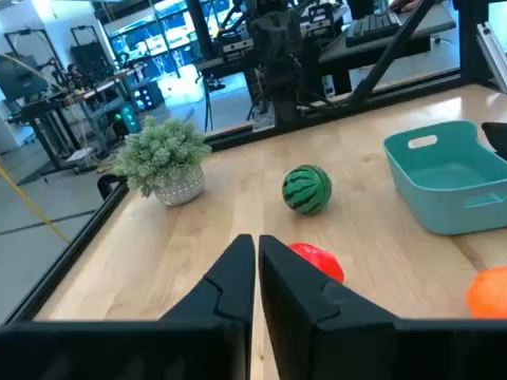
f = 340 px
Question: Fill the blank with left or right so the sentence is correct for the camera view: 'The gripper is not to the ___ of the fuzzy pale-green potted plant.'
A) left B) right
Answer: A) left

Question: From the camera's view, which side of the gripper, right or left, is the same side the fuzzy pale-green potted plant is on?
A) left B) right
Answer: A) left

